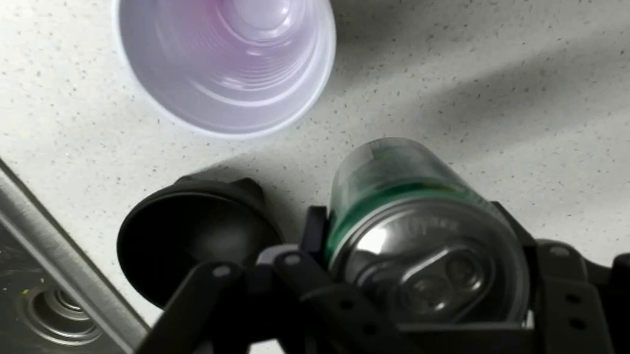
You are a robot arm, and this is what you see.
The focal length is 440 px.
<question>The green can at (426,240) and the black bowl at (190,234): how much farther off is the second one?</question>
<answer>201 mm</answer>
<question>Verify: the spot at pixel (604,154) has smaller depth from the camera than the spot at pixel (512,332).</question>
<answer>no</answer>
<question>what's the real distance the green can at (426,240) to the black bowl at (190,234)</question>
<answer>235 mm</answer>
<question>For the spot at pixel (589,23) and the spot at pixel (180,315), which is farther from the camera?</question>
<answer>the spot at pixel (589,23)</answer>
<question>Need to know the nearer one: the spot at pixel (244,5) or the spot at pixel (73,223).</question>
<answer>the spot at pixel (244,5)</answer>
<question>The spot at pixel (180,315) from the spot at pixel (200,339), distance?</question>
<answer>10 mm</answer>
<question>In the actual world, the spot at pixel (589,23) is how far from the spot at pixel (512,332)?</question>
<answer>275 mm</answer>
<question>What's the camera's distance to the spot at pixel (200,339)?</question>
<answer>93 mm</answer>
